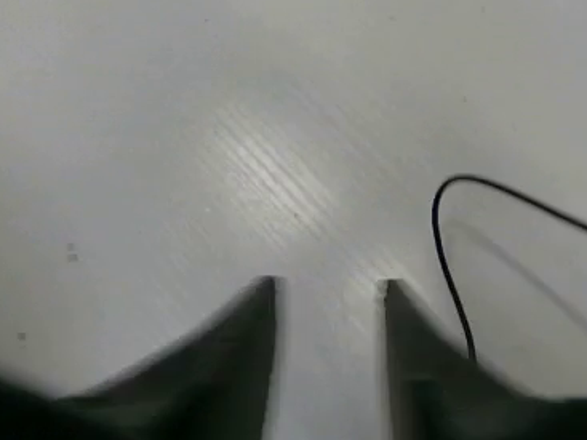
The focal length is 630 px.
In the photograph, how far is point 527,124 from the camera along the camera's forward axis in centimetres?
26.0

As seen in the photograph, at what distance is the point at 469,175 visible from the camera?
25.8 centimetres

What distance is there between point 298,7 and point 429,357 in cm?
24.2

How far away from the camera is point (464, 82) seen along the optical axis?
272 mm

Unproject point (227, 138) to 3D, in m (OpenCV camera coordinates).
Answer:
(-0.029, -0.037, 0.287)

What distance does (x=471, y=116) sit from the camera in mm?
267

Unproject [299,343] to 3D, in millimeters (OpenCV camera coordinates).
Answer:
(3, 49, 252)

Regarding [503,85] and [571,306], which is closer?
[571,306]

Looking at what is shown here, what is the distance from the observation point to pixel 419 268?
0.251 m

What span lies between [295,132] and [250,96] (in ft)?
0.095

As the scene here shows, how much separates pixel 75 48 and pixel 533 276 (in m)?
0.242

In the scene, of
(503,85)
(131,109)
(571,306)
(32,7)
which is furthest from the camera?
(32,7)

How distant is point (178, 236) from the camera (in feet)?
0.909

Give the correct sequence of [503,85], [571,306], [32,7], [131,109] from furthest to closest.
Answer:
[32,7] → [131,109] → [503,85] → [571,306]

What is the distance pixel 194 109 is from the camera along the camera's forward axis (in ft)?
0.969

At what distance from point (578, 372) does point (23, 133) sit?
268mm

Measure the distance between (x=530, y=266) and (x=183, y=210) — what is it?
0.149 metres

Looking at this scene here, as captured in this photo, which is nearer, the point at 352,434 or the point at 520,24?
the point at 352,434

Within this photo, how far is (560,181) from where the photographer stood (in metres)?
0.250

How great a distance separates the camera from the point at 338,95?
28.3 cm

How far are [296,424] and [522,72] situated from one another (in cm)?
17.7

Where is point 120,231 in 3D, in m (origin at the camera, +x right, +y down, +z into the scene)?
(-0.075, 0.005, 0.283)

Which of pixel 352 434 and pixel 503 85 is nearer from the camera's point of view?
pixel 352 434
